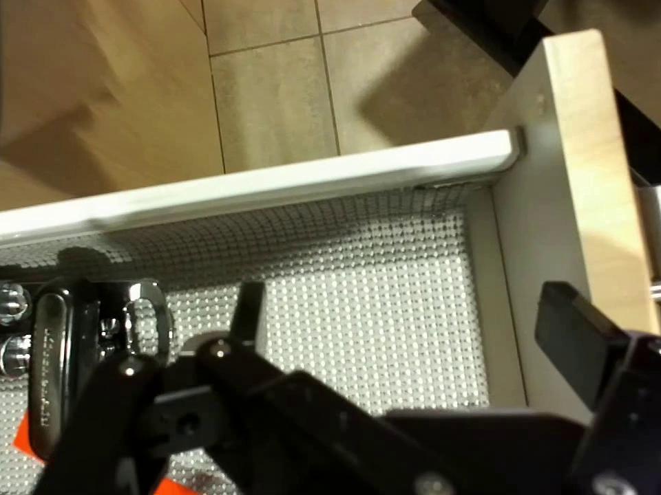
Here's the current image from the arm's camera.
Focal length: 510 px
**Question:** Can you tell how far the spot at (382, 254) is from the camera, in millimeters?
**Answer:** The camera is 263 millimeters from the spot at (382, 254).

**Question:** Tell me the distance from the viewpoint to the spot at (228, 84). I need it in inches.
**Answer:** Maybe 41.2 inches.

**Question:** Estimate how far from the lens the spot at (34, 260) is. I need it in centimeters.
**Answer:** 25.5 centimeters.

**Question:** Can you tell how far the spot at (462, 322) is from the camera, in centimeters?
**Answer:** I'd say 25.9 centimeters.

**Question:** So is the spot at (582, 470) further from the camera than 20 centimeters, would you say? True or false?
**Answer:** false

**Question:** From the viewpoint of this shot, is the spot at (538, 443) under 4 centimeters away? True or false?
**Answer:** false

